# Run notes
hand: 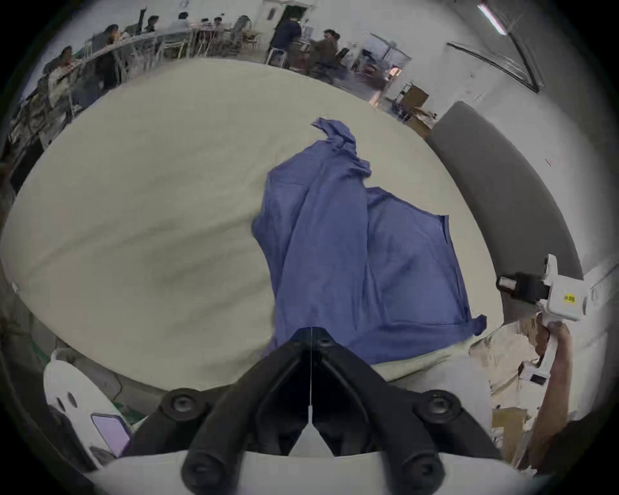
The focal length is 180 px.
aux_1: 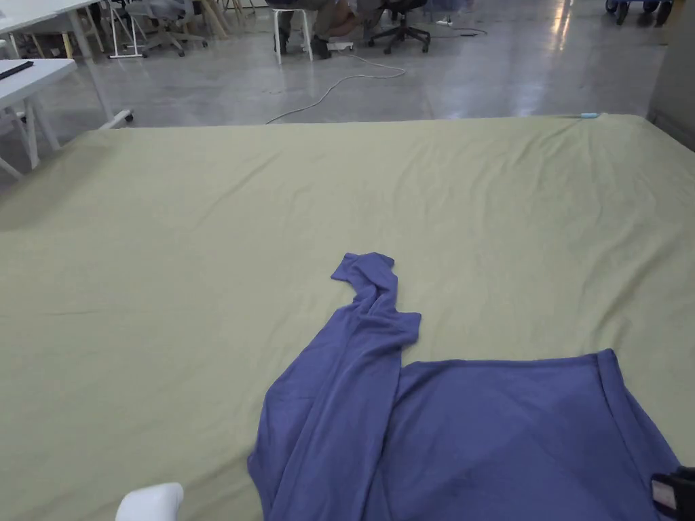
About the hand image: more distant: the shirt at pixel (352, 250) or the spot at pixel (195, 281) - The shirt at pixel (352, 250).
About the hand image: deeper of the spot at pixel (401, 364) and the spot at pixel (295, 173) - The spot at pixel (295, 173).
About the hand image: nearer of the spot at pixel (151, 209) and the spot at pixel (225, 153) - The spot at pixel (151, 209).
